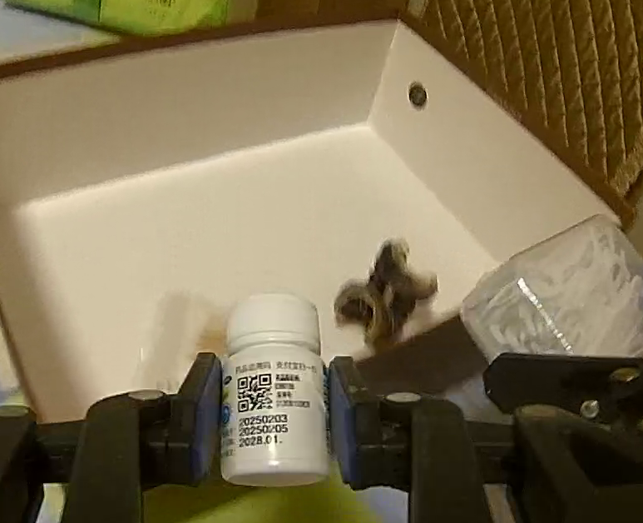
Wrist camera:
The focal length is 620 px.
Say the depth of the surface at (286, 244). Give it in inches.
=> 16.7 in
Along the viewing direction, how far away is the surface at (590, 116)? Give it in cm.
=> 72.3 cm
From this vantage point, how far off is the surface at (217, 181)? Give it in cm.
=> 45.0 cm
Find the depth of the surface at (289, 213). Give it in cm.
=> 44.6 cm
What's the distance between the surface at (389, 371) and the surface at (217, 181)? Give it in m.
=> 0.240 m
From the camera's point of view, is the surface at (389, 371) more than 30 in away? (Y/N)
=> N
